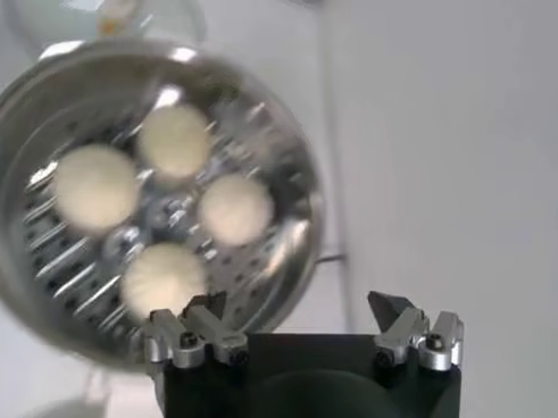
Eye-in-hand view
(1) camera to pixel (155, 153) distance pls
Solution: 37.9 cm.
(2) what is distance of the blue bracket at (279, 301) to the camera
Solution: Blue bracket not found.
